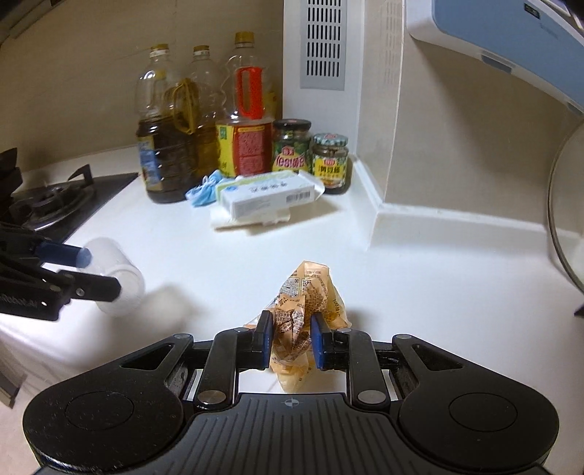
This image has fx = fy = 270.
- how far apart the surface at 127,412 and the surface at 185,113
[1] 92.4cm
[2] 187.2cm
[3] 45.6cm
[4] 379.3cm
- [3] 45.6cm
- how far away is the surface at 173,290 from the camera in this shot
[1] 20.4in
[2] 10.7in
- [2] 10.7in
